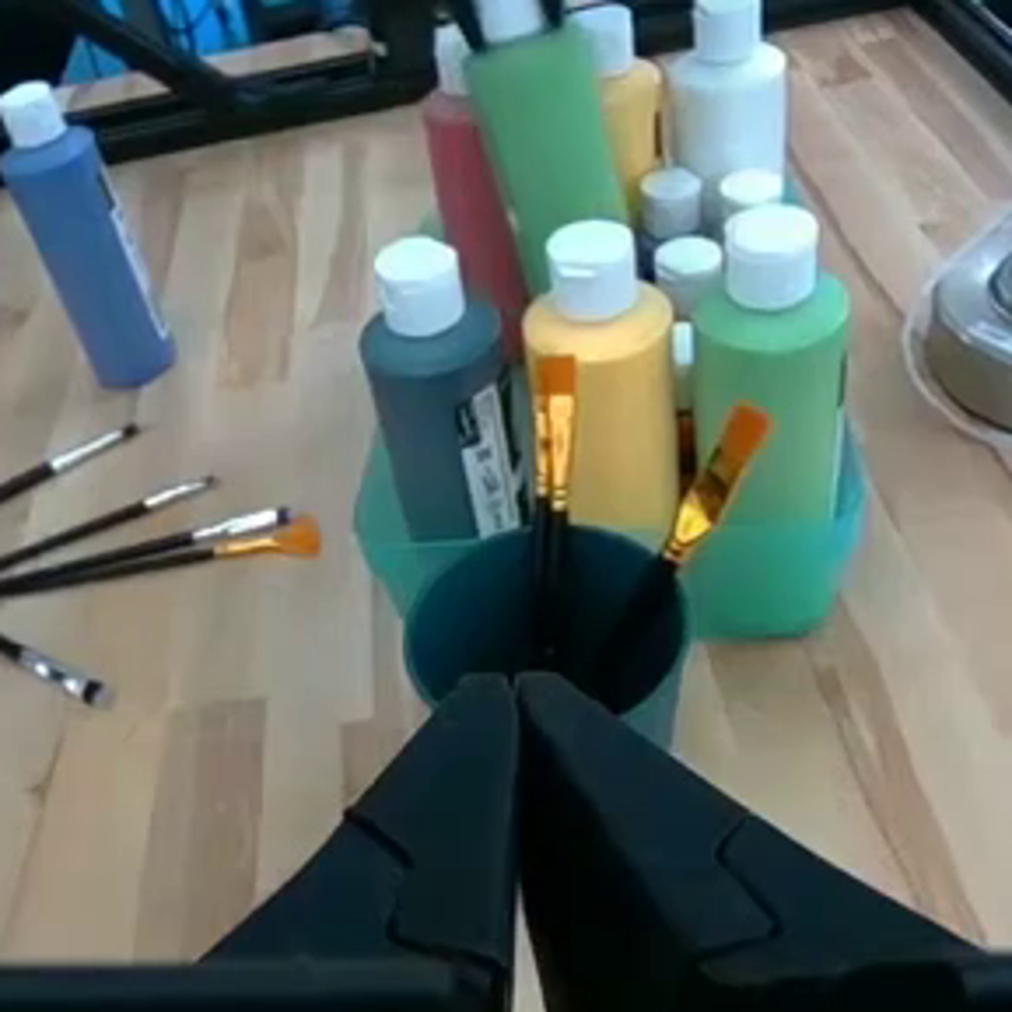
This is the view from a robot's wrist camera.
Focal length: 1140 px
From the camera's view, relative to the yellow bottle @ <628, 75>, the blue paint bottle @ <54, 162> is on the left.
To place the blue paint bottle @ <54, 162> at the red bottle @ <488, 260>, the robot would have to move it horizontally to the right in the image.
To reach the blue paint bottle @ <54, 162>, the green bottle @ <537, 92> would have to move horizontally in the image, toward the left.
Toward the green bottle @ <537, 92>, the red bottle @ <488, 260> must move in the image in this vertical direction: up.
